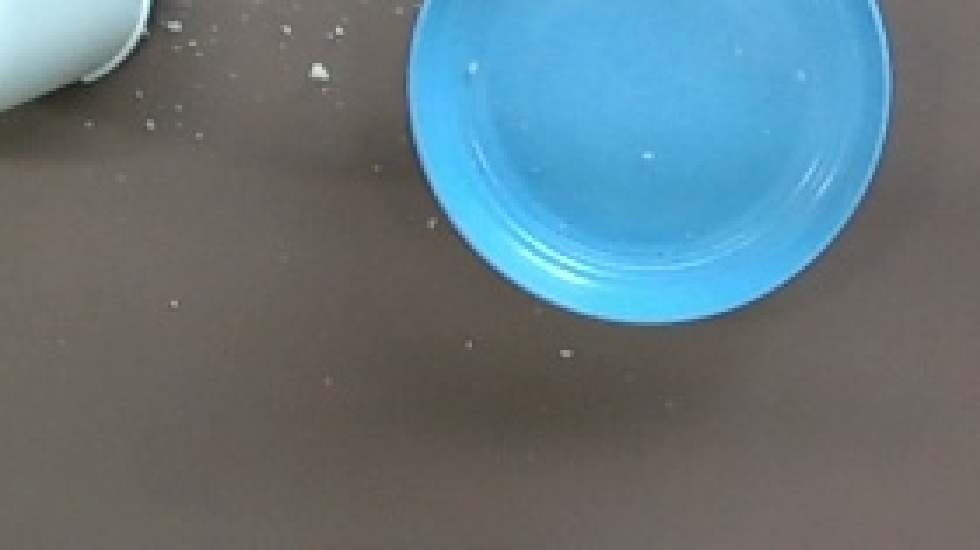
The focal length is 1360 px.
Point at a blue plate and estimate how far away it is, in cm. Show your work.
Position in the image: (645, 50)
Edge pixels: (411, 84), (887, 84)
Size in the image = 887 - 411 = 476 px
True size ~ 19.6 cm
Depth = focal length * true size / size in the image = 1360 * 19.6 / 476 = 56.0 cm
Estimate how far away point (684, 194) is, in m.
0.59
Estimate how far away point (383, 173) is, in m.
0.59
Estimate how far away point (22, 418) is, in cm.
61.6
